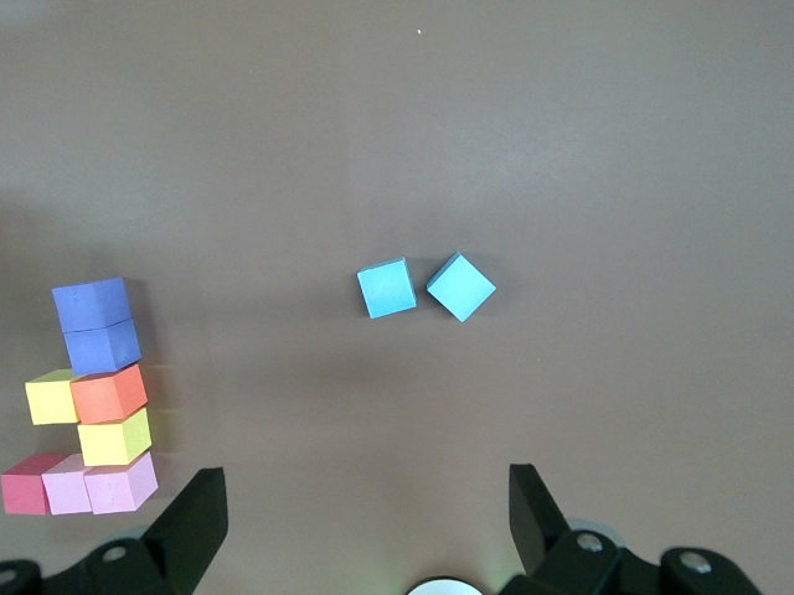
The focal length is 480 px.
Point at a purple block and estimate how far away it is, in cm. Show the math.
Pixel: (119, 489)
Edges: (117, 466), (130, 511)
Apparent span = sqrt((130 - 117)**2 + (511 - 466)**2) = 47 px
Real span ~ 6.7 cm
Distance = focal length * real span / apparent span = 480 * 6.7 / 47 = 68.4 cm
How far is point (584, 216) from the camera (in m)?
0.62
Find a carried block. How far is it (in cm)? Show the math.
Pixel: (114, 443)
Edges: (112, 423), (123, 464)
Apparent span = sqrt((123 - 112)**2 + (464 - 423)**2) = 42 px
Real span ~ 6.0 cm
Distance = focal length * real span / apparent span = 480 * 6.0 / 42 = 68.6 cm
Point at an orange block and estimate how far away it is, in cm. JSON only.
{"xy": [106, 397], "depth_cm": 63.7}
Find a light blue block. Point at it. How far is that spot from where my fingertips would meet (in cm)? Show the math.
Where the fingertips would meet: at (368, 474), depth ~ 16.4 cm
Light blue block: at (459, 285), depth ~ 59.2 cm
Forward = object depth - fingertip depth = 59.2 - 16.4 = 42.8 cm
Right of the fingertips ~ 8.4 cm
Down from the fingertips ~ -7.7 cm
Straight-line distance = sqrt(forward**2 + right**2 + down**2) = sqrt(42.8**2 + 8.4**2 + (-7.7)**2) = 44.3 cm
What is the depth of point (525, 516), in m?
0.13
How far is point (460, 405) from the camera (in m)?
0.68
